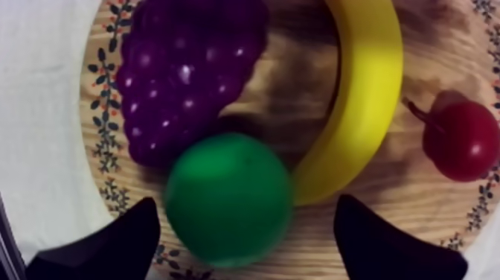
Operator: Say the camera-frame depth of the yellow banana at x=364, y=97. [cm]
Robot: It's about 12.3 cm away.
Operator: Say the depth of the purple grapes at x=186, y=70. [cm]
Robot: It's about 11.4 cm away.
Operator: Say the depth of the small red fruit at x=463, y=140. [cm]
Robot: It's about 12.4 cm away.
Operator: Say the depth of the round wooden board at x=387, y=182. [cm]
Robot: It's about 16.7 cm away.
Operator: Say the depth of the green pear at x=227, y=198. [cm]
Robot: It's about 11.2 cm away.
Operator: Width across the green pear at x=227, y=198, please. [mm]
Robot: Approximately 56 mm.
